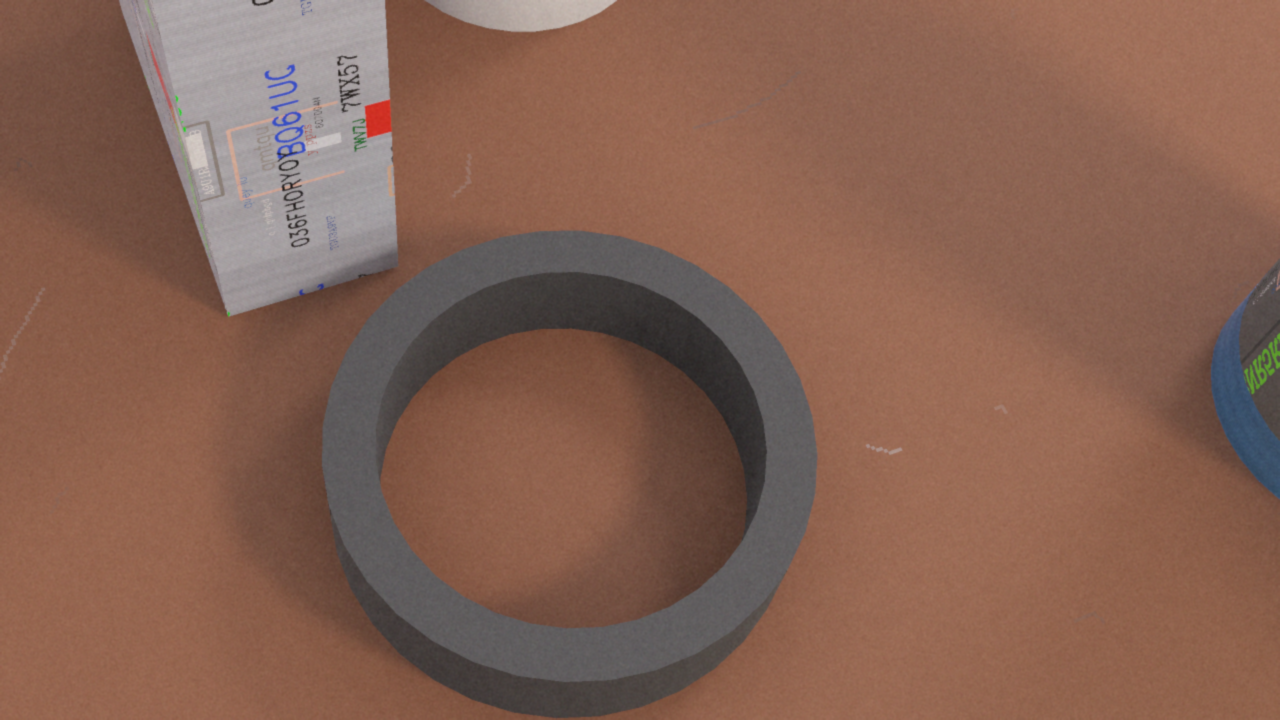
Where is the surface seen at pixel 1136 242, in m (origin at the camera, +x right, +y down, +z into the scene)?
(0.116, -0.028, 0.381)

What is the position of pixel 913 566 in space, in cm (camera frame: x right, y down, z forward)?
(5.7, 4.3, 33.6)

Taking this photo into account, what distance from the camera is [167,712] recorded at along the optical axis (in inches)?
12.06

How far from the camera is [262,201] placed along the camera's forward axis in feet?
1.03

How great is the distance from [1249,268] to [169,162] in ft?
0.82

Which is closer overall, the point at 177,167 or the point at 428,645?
the point at 428,645

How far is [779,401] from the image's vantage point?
324mm

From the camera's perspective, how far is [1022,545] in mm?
341

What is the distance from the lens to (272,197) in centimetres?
31.5

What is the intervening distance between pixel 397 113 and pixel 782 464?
0.13 metres

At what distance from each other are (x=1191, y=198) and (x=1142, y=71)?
3.8 cm

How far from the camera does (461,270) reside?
0.33 meters

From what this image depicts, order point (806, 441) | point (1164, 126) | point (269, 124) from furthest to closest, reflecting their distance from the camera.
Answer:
1. point (1164, 126)
2. point (806, 441)
3. point (269, 124)

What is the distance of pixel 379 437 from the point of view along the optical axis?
0.32 metres

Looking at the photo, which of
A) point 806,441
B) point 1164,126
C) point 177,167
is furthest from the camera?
point 1164,126

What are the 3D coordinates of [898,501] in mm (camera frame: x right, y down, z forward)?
(55, 30, 343)

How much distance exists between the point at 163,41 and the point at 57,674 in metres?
0.12

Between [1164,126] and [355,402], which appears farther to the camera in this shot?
[1164,126]

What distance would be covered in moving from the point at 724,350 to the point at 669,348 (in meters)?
0.02

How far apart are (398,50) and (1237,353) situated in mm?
203

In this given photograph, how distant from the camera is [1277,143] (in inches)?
15.71

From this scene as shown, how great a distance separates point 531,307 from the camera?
343mm
